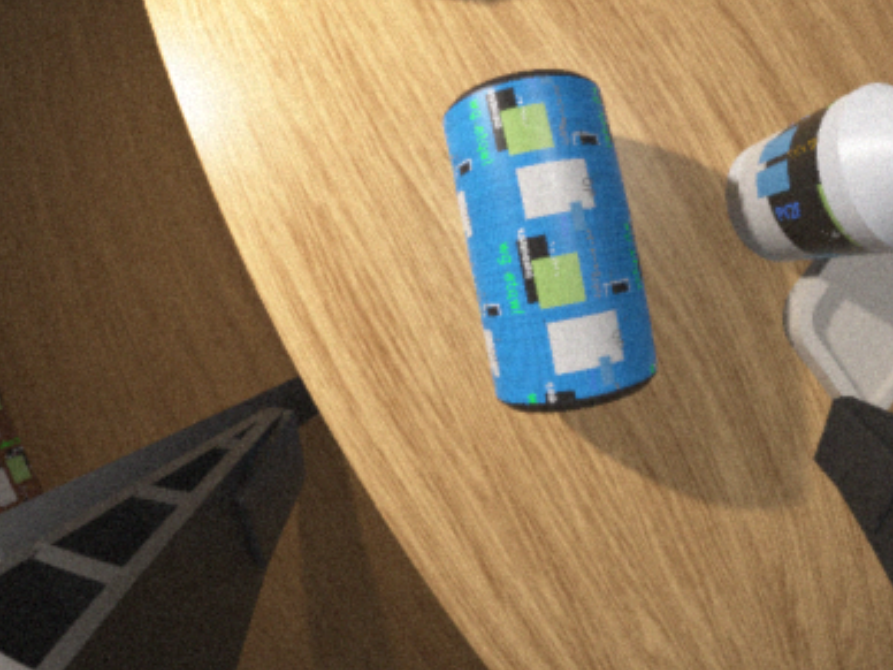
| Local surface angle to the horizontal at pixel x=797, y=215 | 90 deg |
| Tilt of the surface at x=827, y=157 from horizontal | 90 deg |
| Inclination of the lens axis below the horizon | 83 deg |
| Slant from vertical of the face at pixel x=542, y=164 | 87 deg |
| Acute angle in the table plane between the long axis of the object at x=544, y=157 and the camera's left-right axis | 79 deg |
